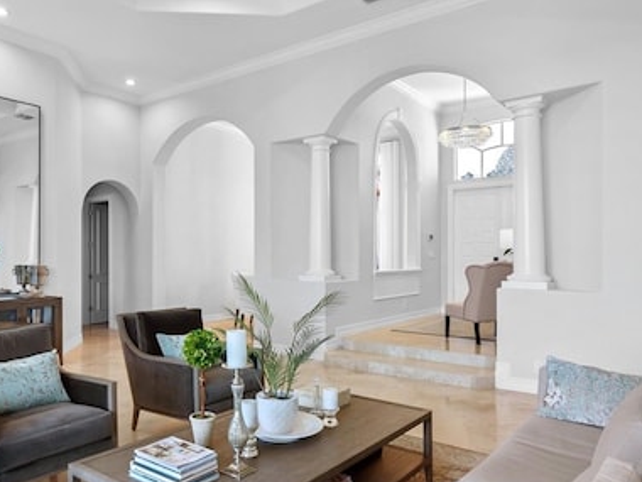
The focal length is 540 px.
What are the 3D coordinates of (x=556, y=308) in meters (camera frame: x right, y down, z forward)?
(1.95, 0.58, 4.82)

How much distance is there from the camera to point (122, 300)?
26.6ft

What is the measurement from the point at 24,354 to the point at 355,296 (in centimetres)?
446

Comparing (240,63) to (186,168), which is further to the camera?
(186,168)

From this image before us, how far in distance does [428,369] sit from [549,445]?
117 inches

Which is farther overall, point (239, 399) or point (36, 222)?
point (36, 222)

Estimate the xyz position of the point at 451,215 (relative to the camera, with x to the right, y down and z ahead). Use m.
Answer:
(2.05, -0.39, 9.03)

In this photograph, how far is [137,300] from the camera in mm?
7847

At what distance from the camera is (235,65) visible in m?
6.69

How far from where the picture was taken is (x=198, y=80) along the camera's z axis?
7.11m

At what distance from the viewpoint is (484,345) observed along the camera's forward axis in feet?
19.4

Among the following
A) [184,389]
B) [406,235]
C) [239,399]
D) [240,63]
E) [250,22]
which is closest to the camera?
[239,399]

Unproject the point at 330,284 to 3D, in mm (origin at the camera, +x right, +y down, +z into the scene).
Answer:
(85, 517, 6293)

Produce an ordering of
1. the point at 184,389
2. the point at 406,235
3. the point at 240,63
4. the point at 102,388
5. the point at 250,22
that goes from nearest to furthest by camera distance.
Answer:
the point at 102,388 → the point at 184,389 → the point at 250,22 → the point at 240,63 → the point at 406,235

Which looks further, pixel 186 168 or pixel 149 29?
pixel 186 168

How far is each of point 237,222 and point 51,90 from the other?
4378mm

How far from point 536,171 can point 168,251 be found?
5.53 metres

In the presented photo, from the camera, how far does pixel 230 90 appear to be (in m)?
6.91

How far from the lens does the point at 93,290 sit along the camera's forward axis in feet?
28.0

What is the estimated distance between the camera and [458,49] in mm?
5285

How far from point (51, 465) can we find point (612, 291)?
14.0 feet

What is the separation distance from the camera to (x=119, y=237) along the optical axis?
8.09 metres

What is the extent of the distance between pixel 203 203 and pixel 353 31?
4330 mm
